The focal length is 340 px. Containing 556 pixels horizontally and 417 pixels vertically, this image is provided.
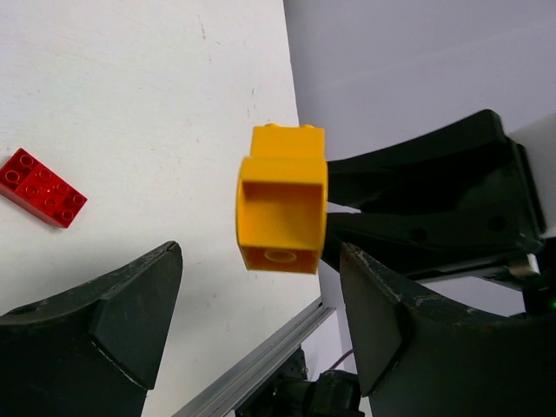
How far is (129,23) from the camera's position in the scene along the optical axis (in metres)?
0.37

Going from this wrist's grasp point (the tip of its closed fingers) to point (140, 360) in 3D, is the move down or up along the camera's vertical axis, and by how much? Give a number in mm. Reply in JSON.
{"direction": "down", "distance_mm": 28}

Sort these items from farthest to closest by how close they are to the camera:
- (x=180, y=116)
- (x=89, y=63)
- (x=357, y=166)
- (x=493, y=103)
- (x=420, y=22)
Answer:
(x=420, y=22), (x=493, y=103), (x=180, y=116), (x=89, y=63), (x=357, y=166)

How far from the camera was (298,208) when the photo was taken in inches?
5.09

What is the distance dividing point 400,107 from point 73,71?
571mm

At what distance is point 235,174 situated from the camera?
0.51 meters

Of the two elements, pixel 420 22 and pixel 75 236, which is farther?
pixel 420 22

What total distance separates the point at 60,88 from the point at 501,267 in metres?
0.36

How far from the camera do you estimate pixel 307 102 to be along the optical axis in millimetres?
761

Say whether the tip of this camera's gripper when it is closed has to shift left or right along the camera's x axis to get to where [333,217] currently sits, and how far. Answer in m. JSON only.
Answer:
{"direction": "right", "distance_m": 0.038}

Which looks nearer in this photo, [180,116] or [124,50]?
[124,50]

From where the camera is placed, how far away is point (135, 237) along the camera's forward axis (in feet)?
1.16

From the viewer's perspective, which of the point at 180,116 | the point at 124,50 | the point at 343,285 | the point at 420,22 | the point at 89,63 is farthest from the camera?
the point at 420,22

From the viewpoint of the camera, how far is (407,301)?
3.24 inches

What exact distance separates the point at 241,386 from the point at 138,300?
0.43 meters

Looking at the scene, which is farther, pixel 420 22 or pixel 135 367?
pixel 420 22

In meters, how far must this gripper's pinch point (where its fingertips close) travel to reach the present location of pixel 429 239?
0.08

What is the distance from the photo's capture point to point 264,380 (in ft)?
1.67

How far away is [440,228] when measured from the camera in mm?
161

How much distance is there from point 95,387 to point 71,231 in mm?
260

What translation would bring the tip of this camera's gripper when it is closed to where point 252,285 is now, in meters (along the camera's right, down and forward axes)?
(-0.024, 0.096, 0.376)

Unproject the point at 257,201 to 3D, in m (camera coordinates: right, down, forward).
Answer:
(-0.005, -0.004, 0.131)

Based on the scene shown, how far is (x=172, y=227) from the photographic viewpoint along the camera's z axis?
1.307ft

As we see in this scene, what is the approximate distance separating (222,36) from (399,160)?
431 mm

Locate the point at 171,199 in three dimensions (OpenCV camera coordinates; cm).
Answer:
(-11.7, -1.5, 40.1)

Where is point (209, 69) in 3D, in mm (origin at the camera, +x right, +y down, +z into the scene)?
(-87, -201, 480)

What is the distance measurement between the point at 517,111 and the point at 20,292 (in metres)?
0.73
